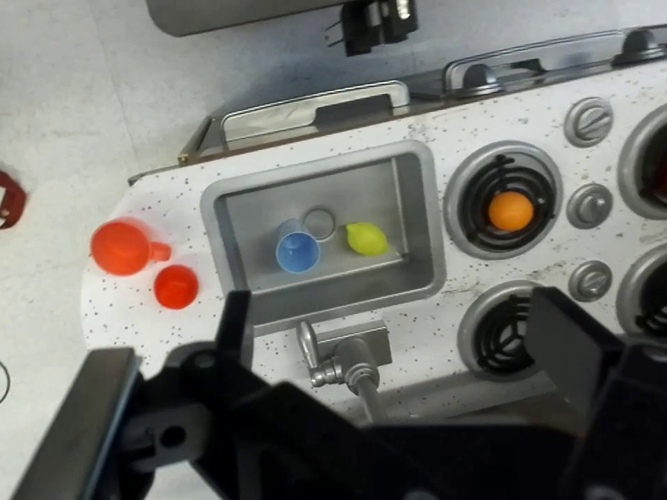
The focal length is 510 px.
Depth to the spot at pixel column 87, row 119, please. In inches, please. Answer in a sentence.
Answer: I'd estimate 38.2 inches.
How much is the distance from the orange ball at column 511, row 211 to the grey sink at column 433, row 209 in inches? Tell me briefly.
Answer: approx 3.1 inches
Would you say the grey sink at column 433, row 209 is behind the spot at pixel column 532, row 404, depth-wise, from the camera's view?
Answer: no
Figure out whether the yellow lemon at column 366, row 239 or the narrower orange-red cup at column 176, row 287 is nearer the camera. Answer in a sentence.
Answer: It's the narrower orange-red cup.
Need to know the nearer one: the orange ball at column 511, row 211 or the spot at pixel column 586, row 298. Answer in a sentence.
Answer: It's the orange ball at column 511, row 211.
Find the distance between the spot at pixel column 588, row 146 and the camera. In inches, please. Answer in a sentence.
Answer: It's roughly 21.9 inches from the lens.
